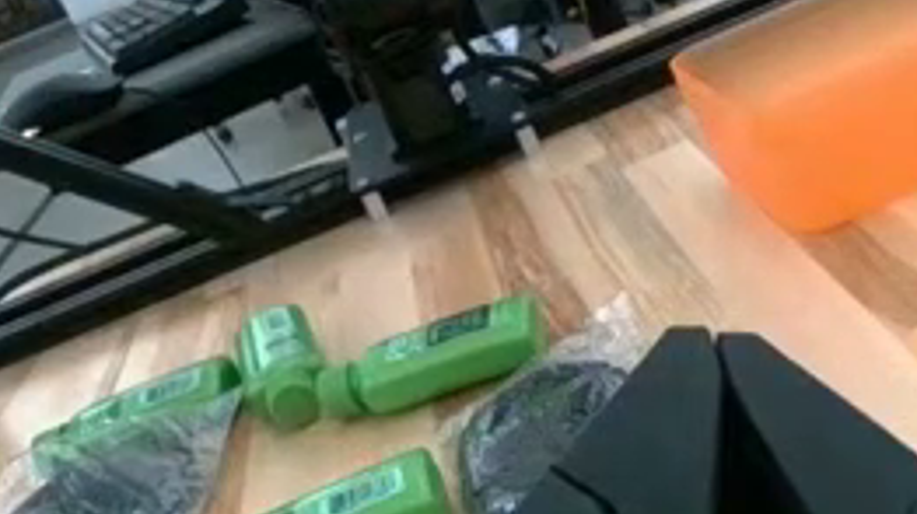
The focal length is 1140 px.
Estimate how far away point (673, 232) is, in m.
0.56
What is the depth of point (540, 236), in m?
0.62
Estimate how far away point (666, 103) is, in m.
0.74
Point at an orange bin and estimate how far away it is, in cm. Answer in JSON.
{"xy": [897, 75], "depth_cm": 47.1}
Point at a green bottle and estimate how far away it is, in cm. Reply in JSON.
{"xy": [460, 351], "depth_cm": 48.2}
